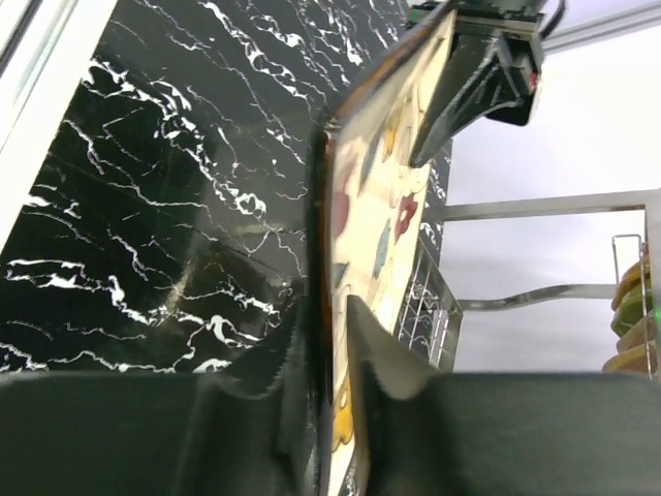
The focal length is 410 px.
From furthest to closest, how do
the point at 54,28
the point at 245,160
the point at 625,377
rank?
the point at 245,160 > the point at 54,28 > the point at 625,377

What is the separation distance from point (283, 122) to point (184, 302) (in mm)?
236

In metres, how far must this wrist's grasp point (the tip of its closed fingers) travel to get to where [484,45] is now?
0.184

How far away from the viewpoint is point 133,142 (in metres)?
0.323

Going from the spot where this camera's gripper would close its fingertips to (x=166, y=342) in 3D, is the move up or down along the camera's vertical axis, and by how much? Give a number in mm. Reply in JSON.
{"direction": "down", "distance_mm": 57}

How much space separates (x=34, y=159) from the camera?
0.872ft

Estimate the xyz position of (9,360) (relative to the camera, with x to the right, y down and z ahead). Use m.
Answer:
(-0.205, 0.068, 0.253)

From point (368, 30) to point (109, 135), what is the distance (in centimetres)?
47.6

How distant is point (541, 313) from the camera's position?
2.337 ft

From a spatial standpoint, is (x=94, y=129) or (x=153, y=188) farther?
(x=153, y=188)

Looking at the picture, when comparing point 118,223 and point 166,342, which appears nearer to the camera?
point 118,223

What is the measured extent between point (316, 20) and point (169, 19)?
0.232 meters

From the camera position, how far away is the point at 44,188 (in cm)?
27.1

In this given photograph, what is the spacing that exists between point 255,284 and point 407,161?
0.244m

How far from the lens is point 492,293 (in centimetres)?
77.4

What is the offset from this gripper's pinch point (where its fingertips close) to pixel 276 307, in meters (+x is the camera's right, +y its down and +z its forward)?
(-0.063, 0.042, 0.301)

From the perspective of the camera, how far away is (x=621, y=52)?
787 mm

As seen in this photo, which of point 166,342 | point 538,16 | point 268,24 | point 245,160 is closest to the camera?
point 538,16

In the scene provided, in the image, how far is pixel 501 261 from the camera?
785mm

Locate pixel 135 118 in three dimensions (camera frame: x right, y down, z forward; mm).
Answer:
(-161, -108, 325)

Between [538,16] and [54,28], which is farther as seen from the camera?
[54,28]

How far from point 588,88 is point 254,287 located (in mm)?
792

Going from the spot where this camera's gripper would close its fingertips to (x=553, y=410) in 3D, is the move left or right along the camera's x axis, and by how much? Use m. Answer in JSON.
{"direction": "right", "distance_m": 0.019}

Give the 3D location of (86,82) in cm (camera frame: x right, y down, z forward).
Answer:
(-18.2, -12.5, 29.4)

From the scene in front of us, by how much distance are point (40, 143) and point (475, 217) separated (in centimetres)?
44.8

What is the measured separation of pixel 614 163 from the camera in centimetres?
72.5

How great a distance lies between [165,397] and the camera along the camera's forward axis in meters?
0.040
